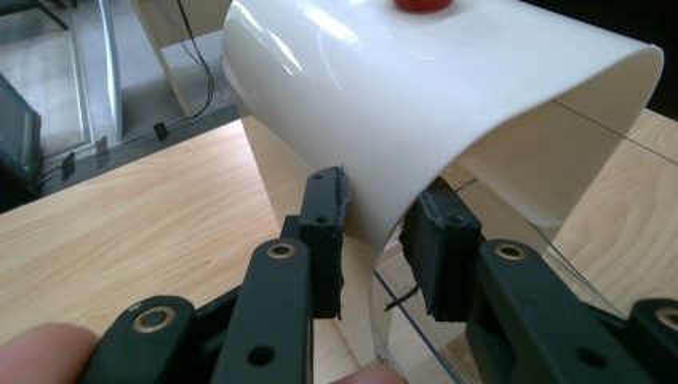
spatial distance the surface at (509, 90) to the surface at (454, 284)	0.05 meters.
the surface at (536, 213) / the surface at (365, 164) distance	0.15 meters.
estimated depth of the surface at (454, 284)	0.08 meters.
the surface at (23, 196) / the surface at (3, 218) distance	1.10 meters.
